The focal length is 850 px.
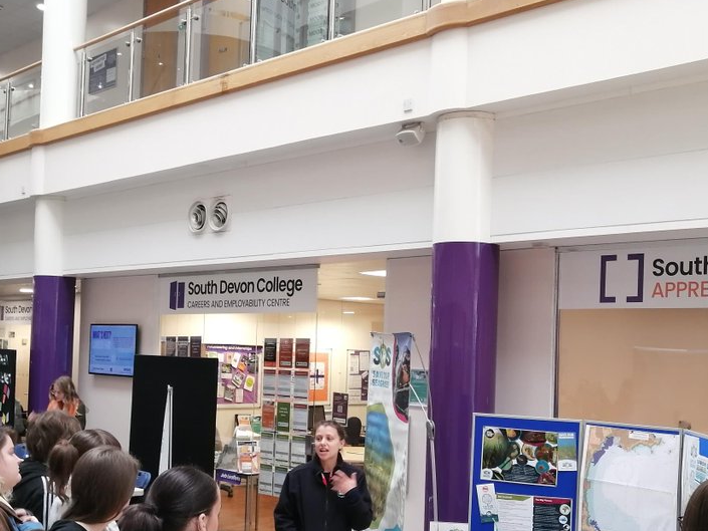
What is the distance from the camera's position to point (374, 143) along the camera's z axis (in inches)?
283

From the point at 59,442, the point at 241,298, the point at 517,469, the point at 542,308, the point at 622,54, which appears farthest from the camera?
the point at 241,298

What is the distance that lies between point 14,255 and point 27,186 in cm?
154

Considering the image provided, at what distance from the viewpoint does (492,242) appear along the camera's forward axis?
20.2ft

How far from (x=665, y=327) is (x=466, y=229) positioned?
5.15 feet

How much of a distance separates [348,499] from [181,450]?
192 cm

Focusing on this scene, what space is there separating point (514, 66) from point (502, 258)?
60.7 inches

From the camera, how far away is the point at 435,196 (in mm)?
6277

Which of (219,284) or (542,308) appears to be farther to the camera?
(219,284)

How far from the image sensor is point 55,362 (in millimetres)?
10430

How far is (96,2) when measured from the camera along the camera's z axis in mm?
13926

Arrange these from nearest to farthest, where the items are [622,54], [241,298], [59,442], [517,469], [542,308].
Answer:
1. [59,442]
2. [517,469]
3. [622,54]
4. [542,308]
5. [241,298]

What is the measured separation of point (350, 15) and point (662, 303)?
3471 mm

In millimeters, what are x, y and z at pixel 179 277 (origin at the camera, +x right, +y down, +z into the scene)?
(-1980, 145, 9684)

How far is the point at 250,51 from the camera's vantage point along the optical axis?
803cm

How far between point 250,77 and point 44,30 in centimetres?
397

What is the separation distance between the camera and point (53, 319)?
1042 cm

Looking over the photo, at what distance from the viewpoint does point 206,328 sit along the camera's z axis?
9617 millimetres

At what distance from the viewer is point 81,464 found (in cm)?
257

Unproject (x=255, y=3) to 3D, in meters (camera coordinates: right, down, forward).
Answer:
(-0.91, -2.42, 8.10)

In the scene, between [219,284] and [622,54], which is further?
[219,284]

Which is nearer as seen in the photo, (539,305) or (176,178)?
(539,305)

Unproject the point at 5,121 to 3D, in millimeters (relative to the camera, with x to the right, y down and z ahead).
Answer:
(-4553, -1861, 11375)
